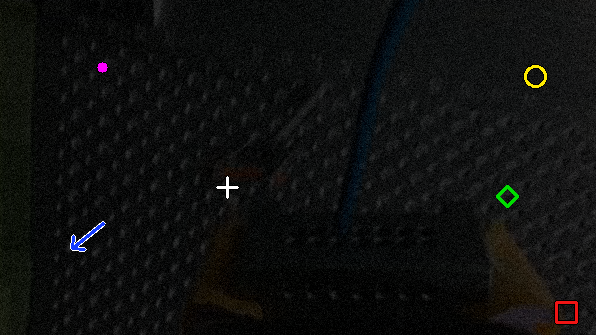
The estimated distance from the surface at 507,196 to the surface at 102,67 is 11.3 in.
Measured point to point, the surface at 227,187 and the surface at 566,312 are 9.8 in apart.
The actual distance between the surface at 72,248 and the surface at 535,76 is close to 13.9 in.
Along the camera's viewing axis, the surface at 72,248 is 21.5 in out.
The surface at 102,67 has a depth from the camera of 19.5 in.
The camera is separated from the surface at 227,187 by 19.9 in.
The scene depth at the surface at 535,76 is 17.2 in.
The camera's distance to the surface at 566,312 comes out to 19.0 in.
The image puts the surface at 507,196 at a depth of 18.4 in.
